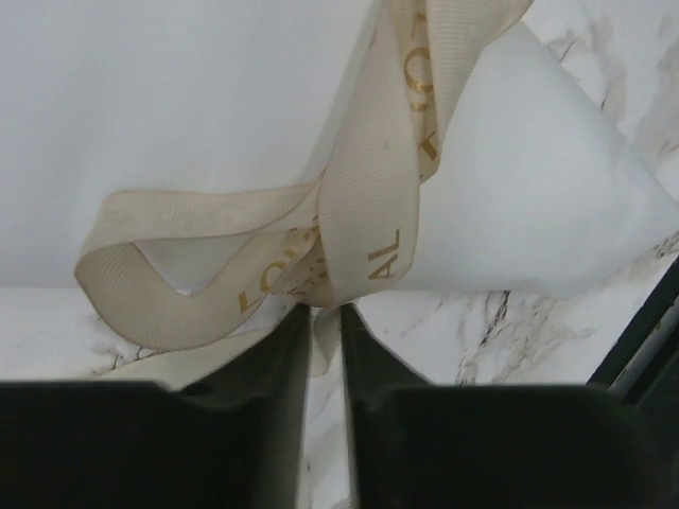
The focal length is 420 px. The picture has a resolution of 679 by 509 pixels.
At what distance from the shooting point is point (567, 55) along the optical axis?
0.523ft

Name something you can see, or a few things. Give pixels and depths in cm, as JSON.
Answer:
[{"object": "cream ribbon", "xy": [361, 211], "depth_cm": 10.1}]

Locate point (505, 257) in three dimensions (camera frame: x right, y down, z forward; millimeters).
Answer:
(52, -1, 133)

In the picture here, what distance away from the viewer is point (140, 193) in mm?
100

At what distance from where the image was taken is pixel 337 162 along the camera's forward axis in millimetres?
101

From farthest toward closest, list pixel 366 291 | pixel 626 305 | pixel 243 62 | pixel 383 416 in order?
1. pixel 626 305
2. pixel 366 291
3. pixel 243 62
4. pixel 383 416

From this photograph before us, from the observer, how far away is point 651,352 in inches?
8.46

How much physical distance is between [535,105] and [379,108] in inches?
2.16

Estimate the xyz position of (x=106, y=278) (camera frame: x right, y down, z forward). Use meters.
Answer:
(-0.058, 0.005, 0.102)

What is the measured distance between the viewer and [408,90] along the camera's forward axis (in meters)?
0.094

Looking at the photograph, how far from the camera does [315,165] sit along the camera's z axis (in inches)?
4.17

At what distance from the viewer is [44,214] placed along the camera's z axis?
98 mm

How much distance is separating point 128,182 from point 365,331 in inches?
2.78

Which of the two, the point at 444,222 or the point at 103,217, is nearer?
the point at 103,217

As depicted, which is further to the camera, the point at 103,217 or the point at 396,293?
the point at 396,293

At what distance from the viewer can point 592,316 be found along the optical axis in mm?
198

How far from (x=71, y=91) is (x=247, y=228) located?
48 millimetres

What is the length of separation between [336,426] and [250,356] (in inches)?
4.58
